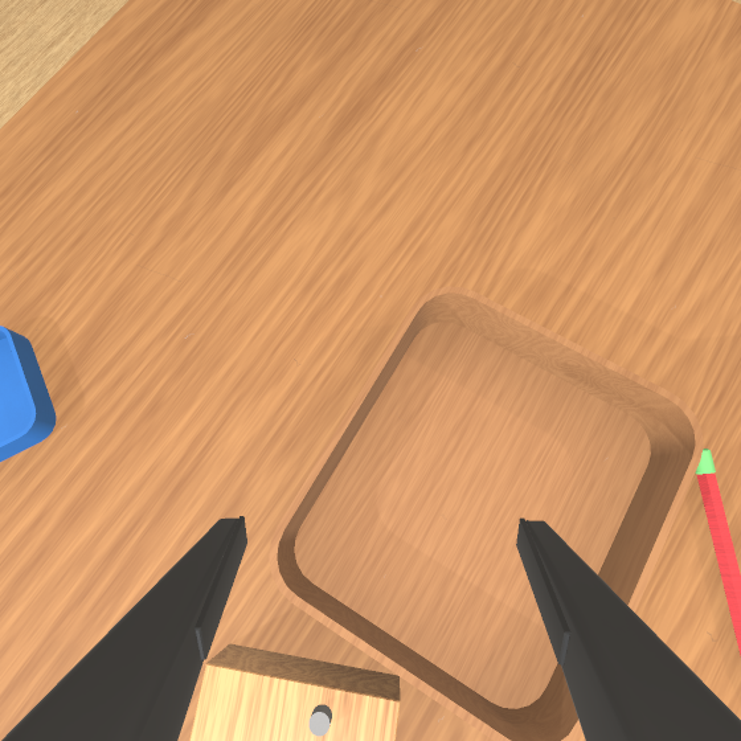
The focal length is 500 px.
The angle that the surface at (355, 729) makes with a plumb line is 90 degrees.
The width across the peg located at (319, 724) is 9 mm.
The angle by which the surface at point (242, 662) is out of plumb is 0 degrees.
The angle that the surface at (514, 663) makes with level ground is 0 degrees.
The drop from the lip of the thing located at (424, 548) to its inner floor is 43 mm.
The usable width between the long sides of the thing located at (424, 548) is 152 mm.
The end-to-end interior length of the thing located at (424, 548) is 173 mm.
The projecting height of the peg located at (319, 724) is 9 mm.
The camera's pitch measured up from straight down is 16 degrees.
